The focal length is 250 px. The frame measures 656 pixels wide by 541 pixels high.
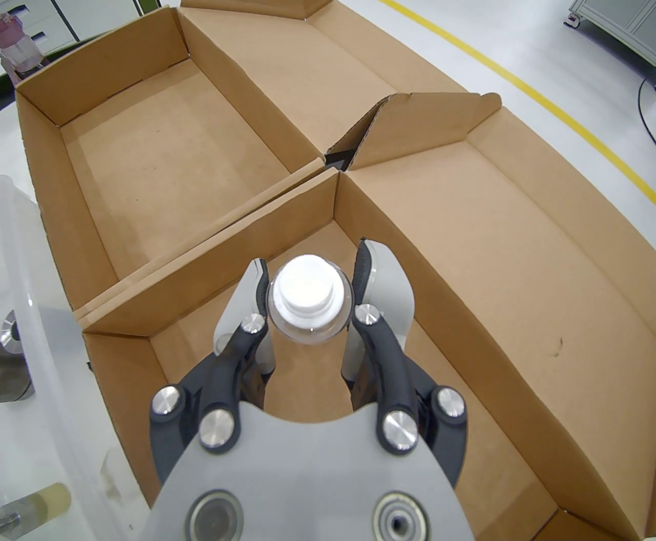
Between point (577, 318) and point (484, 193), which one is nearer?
point (577, 318)

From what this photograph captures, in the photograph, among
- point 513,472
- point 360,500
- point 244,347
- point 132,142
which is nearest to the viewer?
point 360,500

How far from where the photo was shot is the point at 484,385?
0.177 meters

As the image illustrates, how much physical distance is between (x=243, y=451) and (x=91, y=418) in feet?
0.804

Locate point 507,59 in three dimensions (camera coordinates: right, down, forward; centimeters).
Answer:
(111.1, -117.9, 131.5)

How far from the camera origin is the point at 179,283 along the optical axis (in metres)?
0.179

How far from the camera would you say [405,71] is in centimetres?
32.4

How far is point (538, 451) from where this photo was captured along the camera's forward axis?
0.513 ft

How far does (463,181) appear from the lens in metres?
0.232

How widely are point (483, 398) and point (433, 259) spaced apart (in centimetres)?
12.5

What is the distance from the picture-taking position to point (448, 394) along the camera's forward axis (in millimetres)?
68

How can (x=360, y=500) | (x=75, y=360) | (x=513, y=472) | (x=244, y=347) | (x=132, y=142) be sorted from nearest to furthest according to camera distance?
(x=360, y=500)
(x=244, y=347)
(x=513, y=472)
(x=75, y=360)
(x=132, y=142)

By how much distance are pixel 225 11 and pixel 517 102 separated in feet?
4.985

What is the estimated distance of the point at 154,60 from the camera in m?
0.311

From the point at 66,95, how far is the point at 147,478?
42.3 cm

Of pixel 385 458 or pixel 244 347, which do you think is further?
pixel 244 347

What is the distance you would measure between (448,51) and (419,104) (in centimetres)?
164.9

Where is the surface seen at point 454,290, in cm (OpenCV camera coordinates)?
(8.7, 2.0, 15.5)

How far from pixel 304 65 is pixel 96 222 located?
0.284 metres

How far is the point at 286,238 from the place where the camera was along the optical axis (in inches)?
8.75

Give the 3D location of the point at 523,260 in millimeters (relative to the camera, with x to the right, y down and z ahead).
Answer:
(171, 1, 196)

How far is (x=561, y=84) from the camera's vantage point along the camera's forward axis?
4.179 ft
